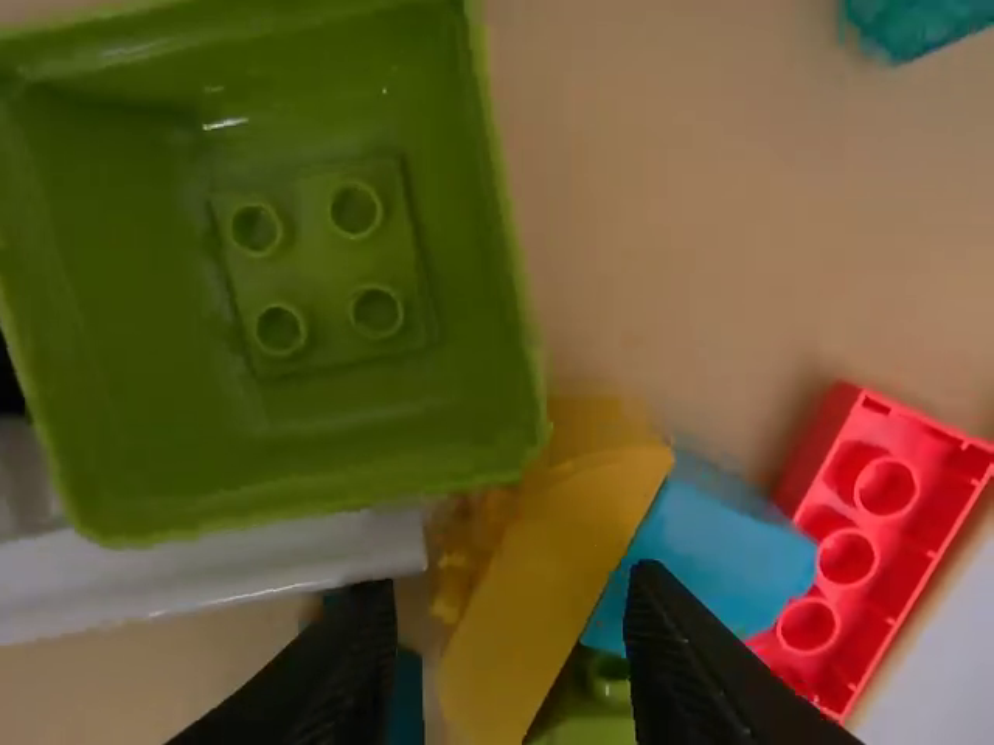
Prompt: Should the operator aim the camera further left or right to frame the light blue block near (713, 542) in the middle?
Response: Right

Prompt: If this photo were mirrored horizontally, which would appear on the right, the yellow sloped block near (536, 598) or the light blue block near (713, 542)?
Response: The yellow sloped block

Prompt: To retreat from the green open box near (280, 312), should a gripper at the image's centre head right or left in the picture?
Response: Right

